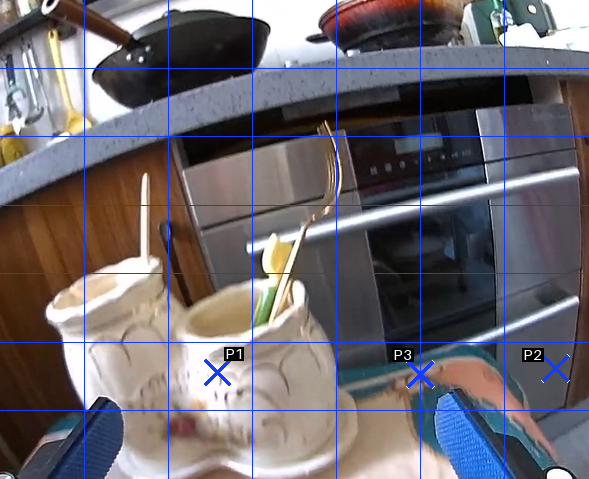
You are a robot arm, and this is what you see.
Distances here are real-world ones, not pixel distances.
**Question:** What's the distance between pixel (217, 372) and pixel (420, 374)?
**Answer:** 17.9 centimetres

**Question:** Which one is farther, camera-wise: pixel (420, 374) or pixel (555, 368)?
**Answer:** pixel (555, 368)

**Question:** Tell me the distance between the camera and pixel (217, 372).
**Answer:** 19.8 centimetres

